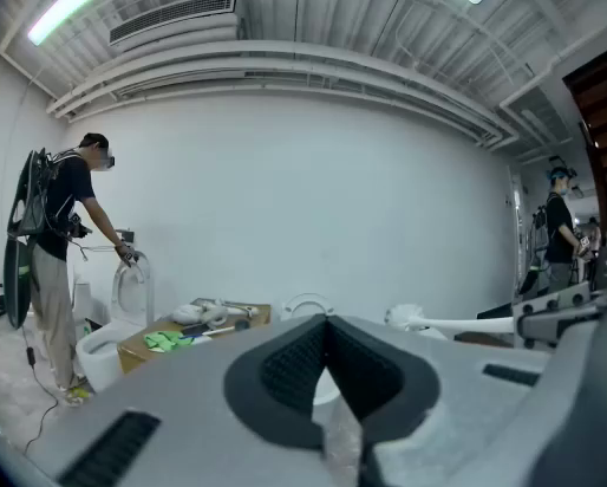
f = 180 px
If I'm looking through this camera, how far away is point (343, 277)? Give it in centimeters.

135.2 centimeters.

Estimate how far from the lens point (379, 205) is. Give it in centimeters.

Maybe 136.3 centimeters.

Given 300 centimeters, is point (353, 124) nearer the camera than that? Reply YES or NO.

YES

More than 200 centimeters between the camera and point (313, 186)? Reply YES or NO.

NO

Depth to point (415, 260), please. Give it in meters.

1.377 meters from the camera.

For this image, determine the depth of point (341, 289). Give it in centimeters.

The camera is 135.0 centimeters from point (341, 289).

